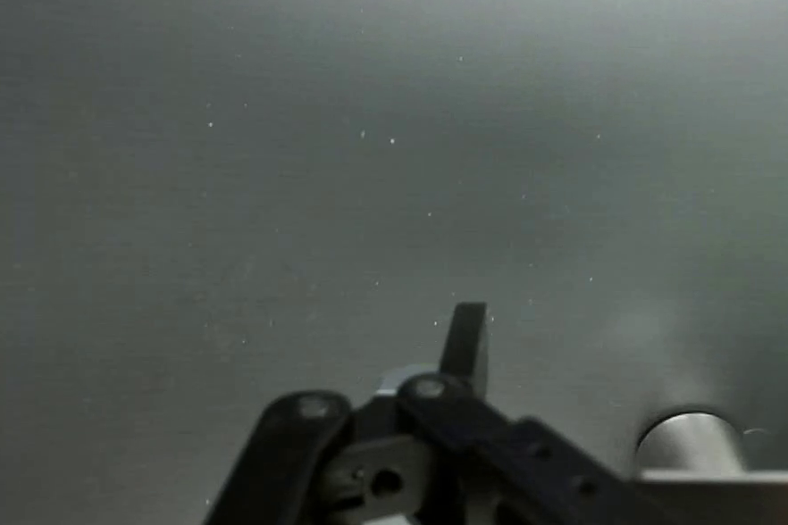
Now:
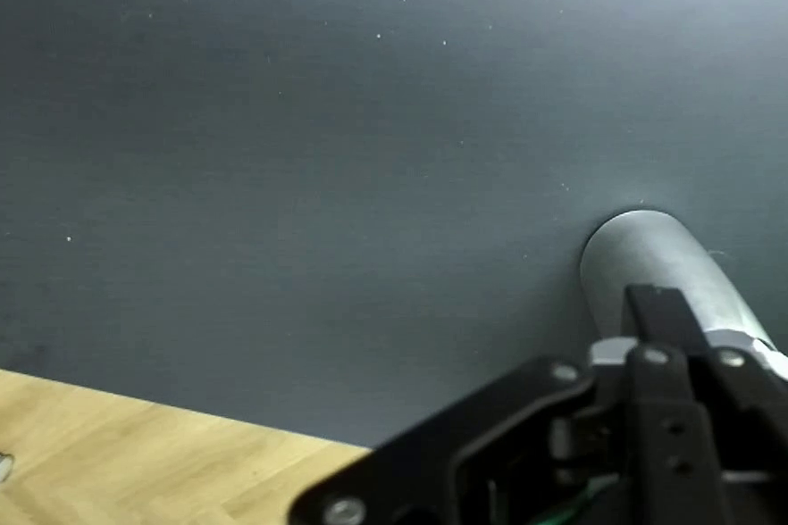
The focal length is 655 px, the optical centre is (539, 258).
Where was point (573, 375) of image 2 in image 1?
on the gripper
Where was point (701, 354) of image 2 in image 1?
on the gripper
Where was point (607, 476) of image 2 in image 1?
on the gripper
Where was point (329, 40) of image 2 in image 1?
[397, 333]
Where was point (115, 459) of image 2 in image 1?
hidden
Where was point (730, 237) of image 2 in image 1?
[768, 418]
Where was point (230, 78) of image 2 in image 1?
[320, 373]
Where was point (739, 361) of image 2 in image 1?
on the gripper
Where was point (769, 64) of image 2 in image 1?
[787, 286]
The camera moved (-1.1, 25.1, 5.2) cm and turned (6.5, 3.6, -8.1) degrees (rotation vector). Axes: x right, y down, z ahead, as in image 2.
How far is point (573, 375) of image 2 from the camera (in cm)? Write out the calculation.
In image 1: it moves with the camera, so can't triangulate
Depth ≈ 12.0 cm
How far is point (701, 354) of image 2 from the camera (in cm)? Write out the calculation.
In image 1: it moves with the camera, so can't triangulate
Depth ≈ 13.3 cm
